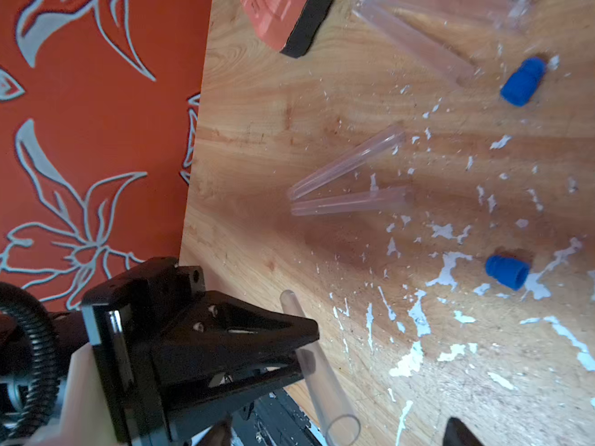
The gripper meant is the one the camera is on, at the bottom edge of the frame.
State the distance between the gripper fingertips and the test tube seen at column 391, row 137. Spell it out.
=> Eight inches
